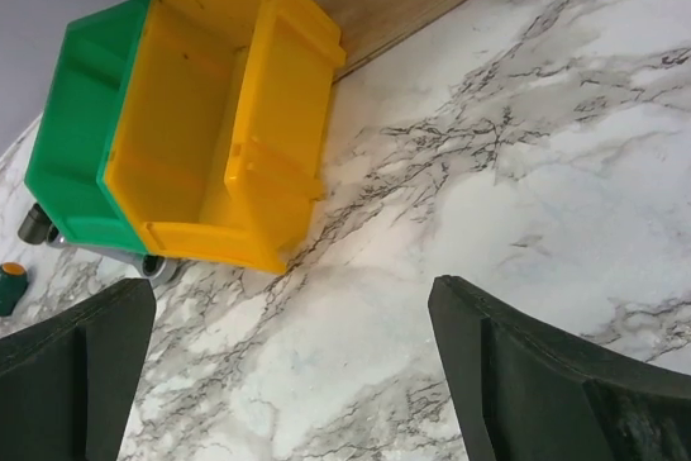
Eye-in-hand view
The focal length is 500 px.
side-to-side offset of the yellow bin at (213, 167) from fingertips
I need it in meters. left 0.07m
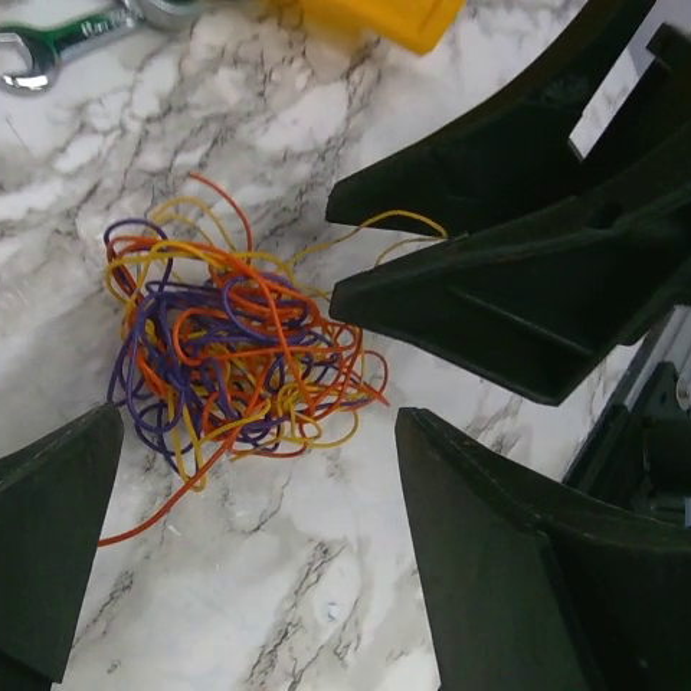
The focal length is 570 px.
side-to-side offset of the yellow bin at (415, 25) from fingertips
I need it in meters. right 0.07m
